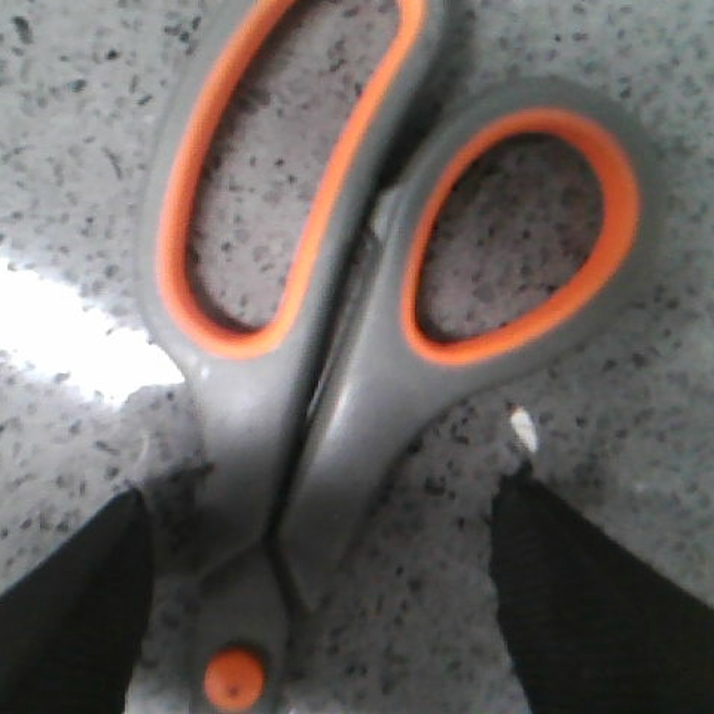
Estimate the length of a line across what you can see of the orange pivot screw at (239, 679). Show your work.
Actual size ≈ 1.0 cm
Endpoints: (204, 679), (265, 679)
Apparent size = 265 - 204 = 61 px
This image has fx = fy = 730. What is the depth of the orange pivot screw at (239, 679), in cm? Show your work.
Depth = focal length × actual size / apparent size = 730 × 1.0 / 61 = 12.0 cm
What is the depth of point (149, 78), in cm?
12.0
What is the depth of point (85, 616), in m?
0.08
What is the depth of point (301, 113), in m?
0.12
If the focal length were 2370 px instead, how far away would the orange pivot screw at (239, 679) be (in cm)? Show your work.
Depth = focal length × actual size / apparent size = 2370 × 1.0 / 61 = 38.9 cm
